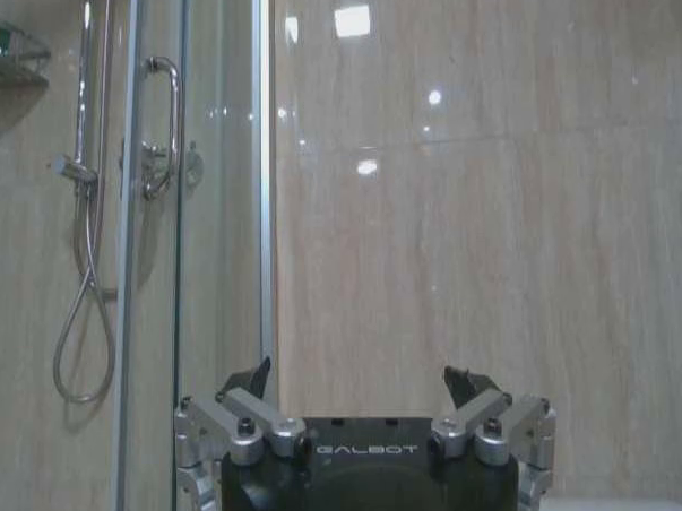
What distance separates the spot at pixel (488, 74) from the camera?
=> ~910 millimetres
Please report the distance between the lens and the spot at pixel (508, 234).
=> ~855 millimetres
How far is the spot at pixel (445, 133) to the spot at pixel (143, 201)?
=> ~688 millimetres
What's the as-the-crow-flies distance from the spot at pixel (55, 395) to the spot at pixel (508, 234)?
=> ~1112 millimetres
Which one is less deep in the scene, the spot at pixel (445, 133) or the spot at pixel (143, 201)?
=> The spot at pixel (143, 201)
Report the depth value at the spot at pixel (105, 284).
=> ~883 millimetres
How far is the spot at pixel (55, 395) from where the picture was taken?
=> ~876 millimetres
Check: the spot at pixel (662, 172) nearer than 490 millimetres to camera?
=> No
